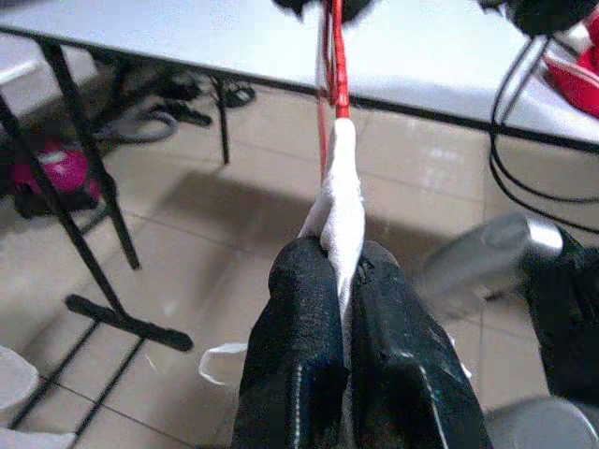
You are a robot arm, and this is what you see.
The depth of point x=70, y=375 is 36 inches.
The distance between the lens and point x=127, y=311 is 42 inches.
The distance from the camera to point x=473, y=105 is 20 inches.
